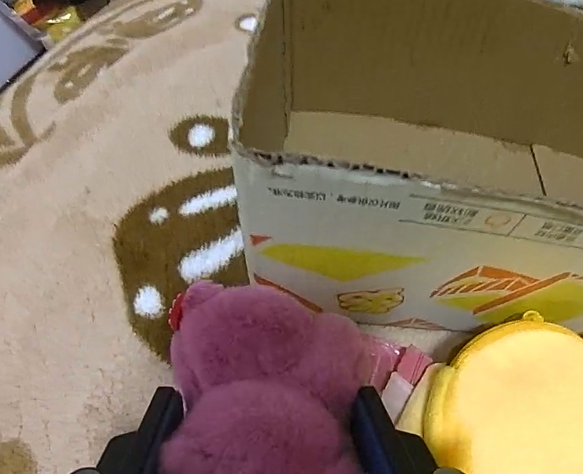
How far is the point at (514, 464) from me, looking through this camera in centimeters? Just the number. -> 12.4
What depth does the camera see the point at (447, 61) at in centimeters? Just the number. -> 21.6
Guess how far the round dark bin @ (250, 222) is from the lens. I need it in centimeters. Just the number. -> not visible
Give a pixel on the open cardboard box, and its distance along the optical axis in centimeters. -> (479, 223), 11.3 centimetres
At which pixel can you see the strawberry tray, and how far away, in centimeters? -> no strawberry tray in view
